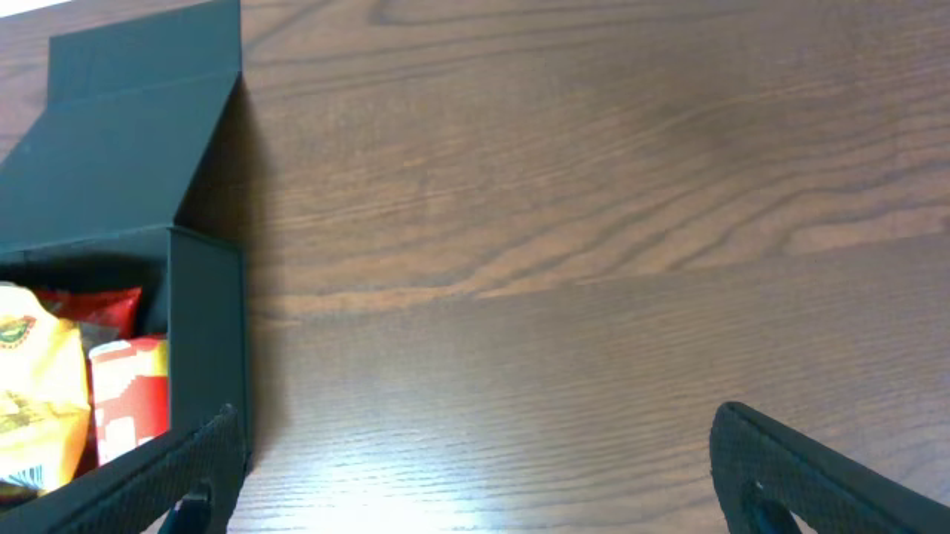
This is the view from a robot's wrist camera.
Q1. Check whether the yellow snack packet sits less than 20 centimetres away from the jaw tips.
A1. No

